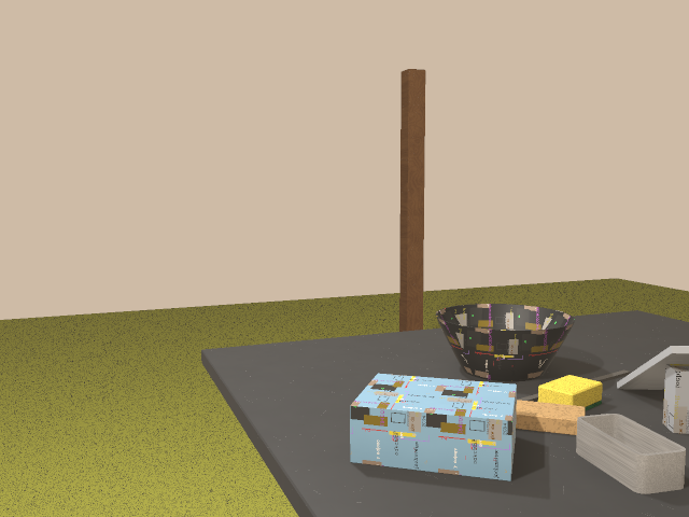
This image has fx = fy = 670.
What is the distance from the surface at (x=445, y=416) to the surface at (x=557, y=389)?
about 0.29 metres
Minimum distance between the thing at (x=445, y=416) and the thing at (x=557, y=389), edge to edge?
about 0.12 metres
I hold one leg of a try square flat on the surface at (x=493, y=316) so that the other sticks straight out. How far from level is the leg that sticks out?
about 25°
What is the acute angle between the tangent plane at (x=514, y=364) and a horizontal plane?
about 62°
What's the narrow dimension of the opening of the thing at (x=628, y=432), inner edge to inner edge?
about 0.05 metres
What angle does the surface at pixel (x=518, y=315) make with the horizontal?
about 66°
